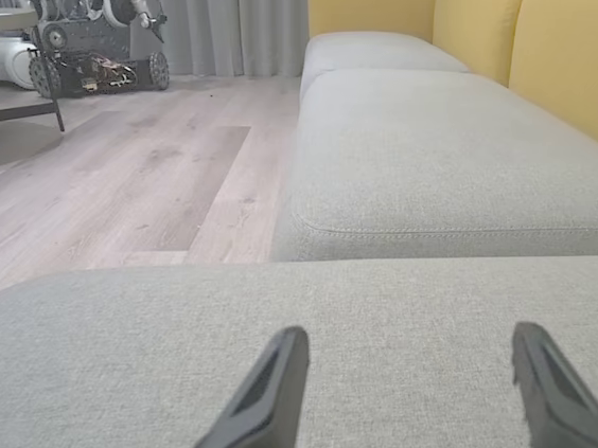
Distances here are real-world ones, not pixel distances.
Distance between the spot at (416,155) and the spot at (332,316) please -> Around 43.0 centimeters, point to point.
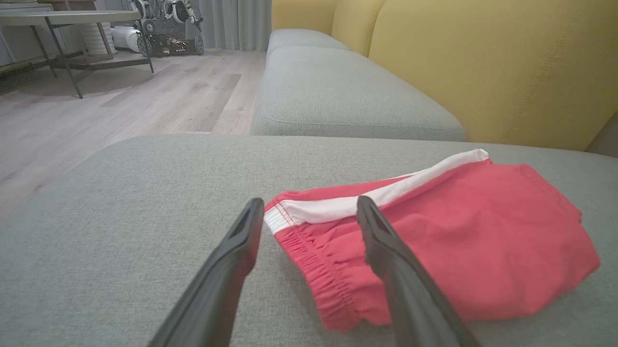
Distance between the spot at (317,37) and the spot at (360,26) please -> Around 47.9 centimeters, point to point.
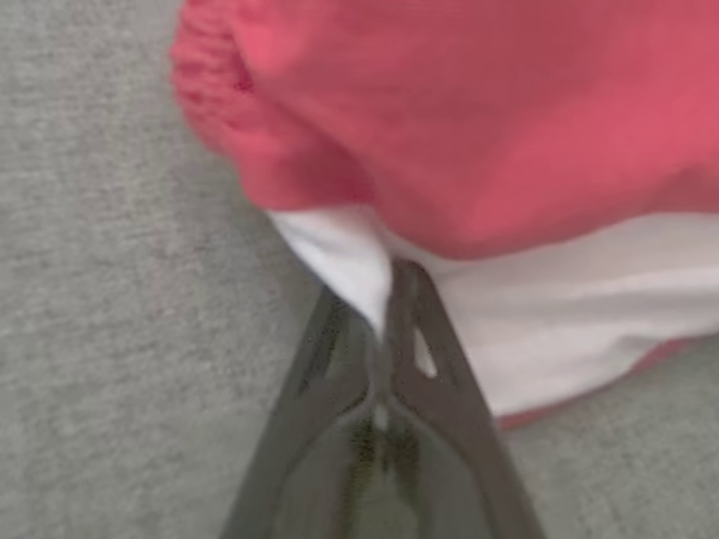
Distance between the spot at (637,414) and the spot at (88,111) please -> Around 10.3 centimeters, point to point.
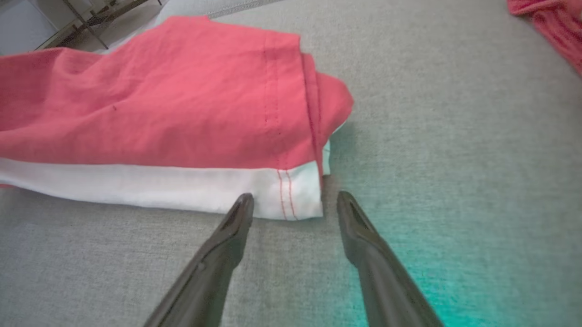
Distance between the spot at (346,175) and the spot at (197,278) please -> Around 7.7 centimeters, point to point.
